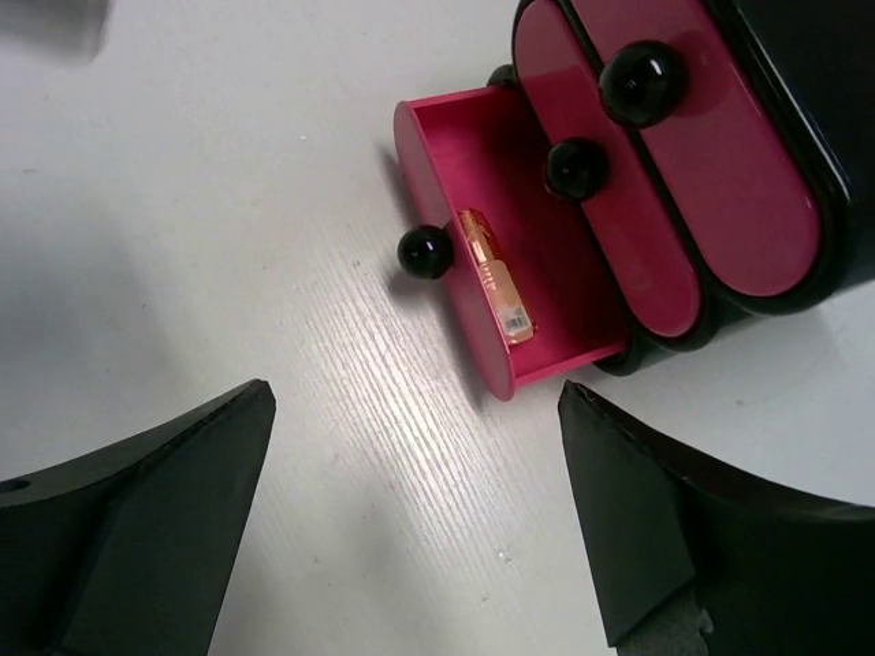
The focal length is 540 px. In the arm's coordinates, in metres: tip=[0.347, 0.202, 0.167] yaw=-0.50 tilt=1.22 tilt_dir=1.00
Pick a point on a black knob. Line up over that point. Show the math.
Black knob: pixel (645, 81)
Where the gripper would land: (370, 452)
Offset right in the picture ≈ 0.079 m
Offset up in the picture ≈ 0.117 m
Picture right, in the arm's axes = (cos(yaw), sin(yaw)) = (cos(-0.50), sin(-0.50)) = (0.878, -0.479)
Picture up, in the arm's axes = (-sin(yaw), cos(yaw)) = (0.479, 0.878)
Move = offset right × picture right + offset up × picture up = 0.079 × (0.878, -0.479) + 0.117 × (0.479, 0.878) = (0.125, 0.065) m
New position = tip + move = (0.347, 0.202) + (0.125, 0.065) = (0.472, 0.267) m
Distance to move = √(0.125² + 0.065²) = 0.141 m
Already lined up (within 0.02 m)? 0.141 ≥ 0.02, so no
